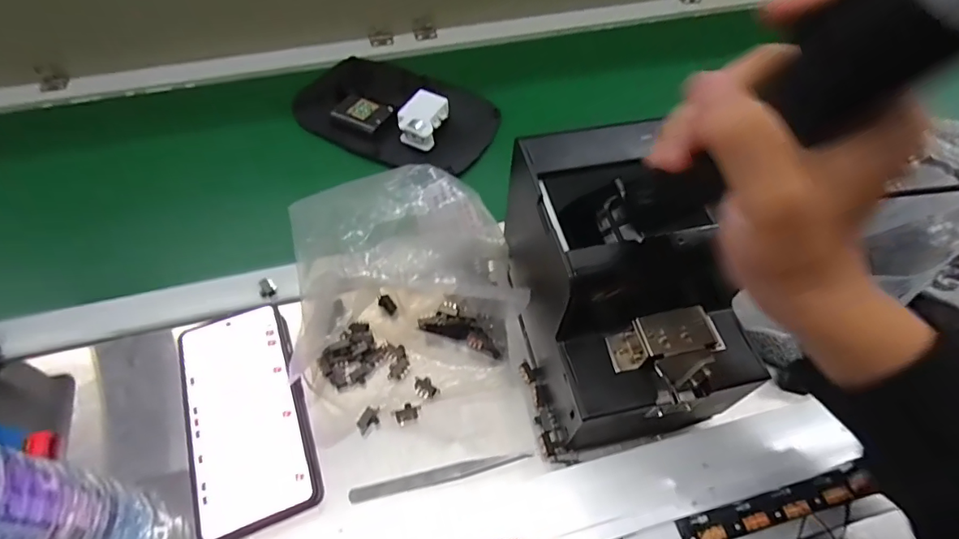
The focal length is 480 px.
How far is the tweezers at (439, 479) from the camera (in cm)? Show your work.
Opposite edges: (348, 499), (526, 453)
Actual size across the line of sight ≈ 13.0 cm
Apparent size = √((526 − 348)² + (499 − 453)²) = 184 px
Depth = focal length × actual size / apparent size = 480 × 13.0 / 184 = 33.9 cm
